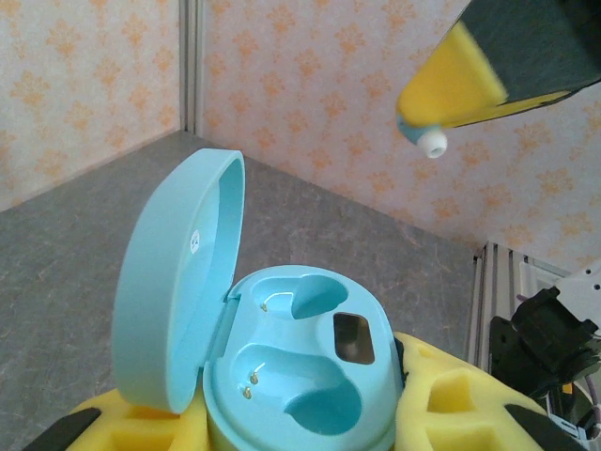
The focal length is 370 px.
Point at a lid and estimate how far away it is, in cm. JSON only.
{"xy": [176, 277], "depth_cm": 4.8}
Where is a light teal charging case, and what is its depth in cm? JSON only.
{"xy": [288, 349], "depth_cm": 7.5}
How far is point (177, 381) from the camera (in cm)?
6.0
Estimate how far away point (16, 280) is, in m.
0.47
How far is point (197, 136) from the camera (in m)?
0.86
